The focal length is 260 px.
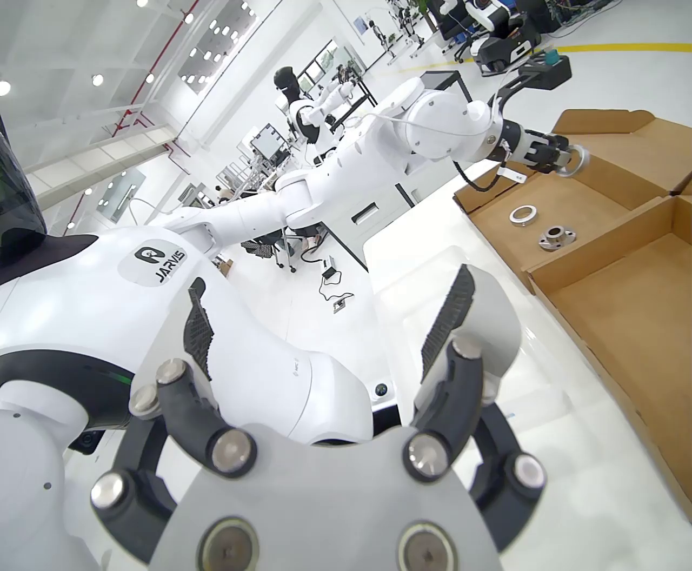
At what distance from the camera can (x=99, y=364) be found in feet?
0.87

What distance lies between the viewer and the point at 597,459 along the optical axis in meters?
0.26

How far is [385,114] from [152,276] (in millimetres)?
363

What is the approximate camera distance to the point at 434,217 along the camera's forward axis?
74.9 cm

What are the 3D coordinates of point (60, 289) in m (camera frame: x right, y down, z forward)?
(-0.306, 0.013, 0.279)

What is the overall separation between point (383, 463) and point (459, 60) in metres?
4.98

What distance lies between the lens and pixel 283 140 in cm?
393.7

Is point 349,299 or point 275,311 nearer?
point 349,299

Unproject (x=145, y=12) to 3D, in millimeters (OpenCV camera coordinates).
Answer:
(-2744, -3932, 3437)

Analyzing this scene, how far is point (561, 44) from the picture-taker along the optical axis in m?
2.23

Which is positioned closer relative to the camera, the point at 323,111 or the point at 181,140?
the point at 323,111

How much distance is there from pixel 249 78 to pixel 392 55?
2586mm

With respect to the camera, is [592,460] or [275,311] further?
[275,311]

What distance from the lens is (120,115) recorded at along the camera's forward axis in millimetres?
4730

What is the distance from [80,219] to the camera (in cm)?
495.7

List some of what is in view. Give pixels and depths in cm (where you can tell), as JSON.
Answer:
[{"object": "grey metal flanged hub", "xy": [554, 239], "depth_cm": 43.4}, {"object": "flat silver washer-like ring", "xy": [523, 213]}]

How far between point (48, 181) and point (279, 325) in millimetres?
4079

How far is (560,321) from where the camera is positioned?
0.34 metres
